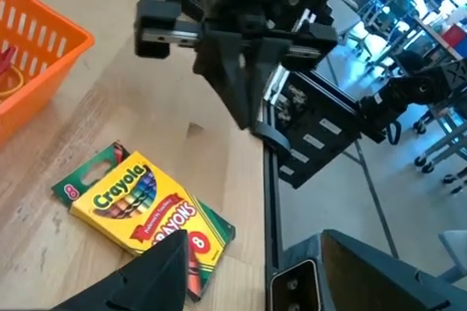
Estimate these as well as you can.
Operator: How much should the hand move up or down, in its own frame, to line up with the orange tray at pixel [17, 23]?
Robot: The up/down move of the end effector in its own frame that lines it up with the orange tray at pixel [17, 23] is 84 millimeters up.
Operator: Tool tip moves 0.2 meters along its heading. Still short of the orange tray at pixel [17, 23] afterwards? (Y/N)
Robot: N
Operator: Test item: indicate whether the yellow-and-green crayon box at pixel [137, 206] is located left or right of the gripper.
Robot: Left!
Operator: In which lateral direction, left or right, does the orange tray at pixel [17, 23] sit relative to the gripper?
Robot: Left for the orange tray at pixel [17, 23].
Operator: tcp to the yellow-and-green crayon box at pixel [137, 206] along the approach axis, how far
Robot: 106 millimeters.
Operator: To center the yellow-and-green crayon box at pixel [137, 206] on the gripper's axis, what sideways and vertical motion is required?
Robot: It's 69 millimeters left and 34 millimeters down in the gripper's frame.
